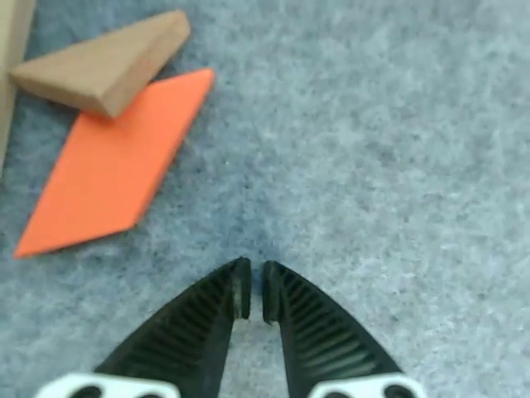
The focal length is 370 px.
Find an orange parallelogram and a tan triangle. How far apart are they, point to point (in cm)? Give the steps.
Orange parallelogram: at (113, 163), depth ≈ 9.9 cm
Tan triangle: at (96, 75), depth ≈ 8.8 cm
Offset across the image ≈ 2.0 cm
Depth offset = 9.9 - 8.8 = 1.1 cm
Distance = √(offset across the image² + depth offset²) = √(2.0² + 1.1²) = 2.3 cm
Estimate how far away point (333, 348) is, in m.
0.085
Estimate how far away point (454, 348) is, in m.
0.125
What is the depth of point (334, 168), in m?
0.112
